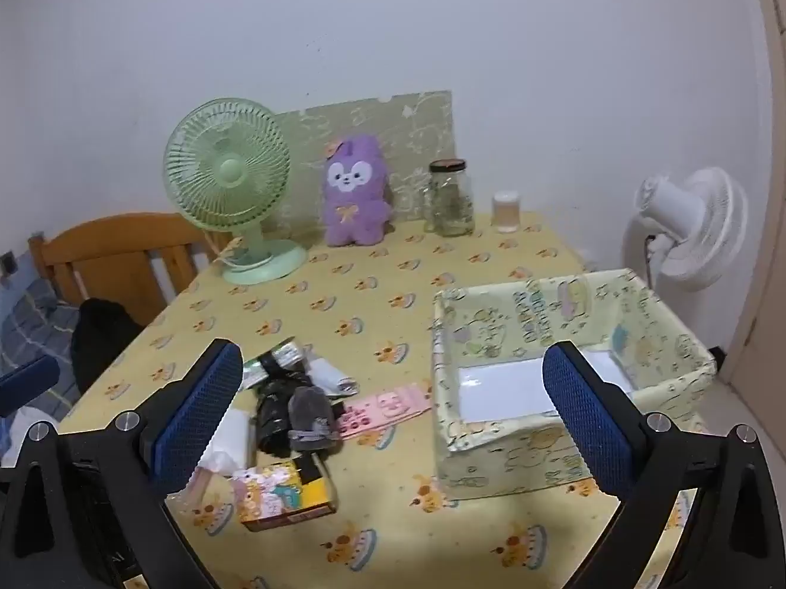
Q1. Do you think the green desk fan or the box at pixel (293,490) is closer to the camera?
A1. the box

Q2. Find the distance between the purple plush bunny and the camera.
A2. 0.712m

Q3. The purple plush bunny — how wide is it in reality?
A3. 0.124m

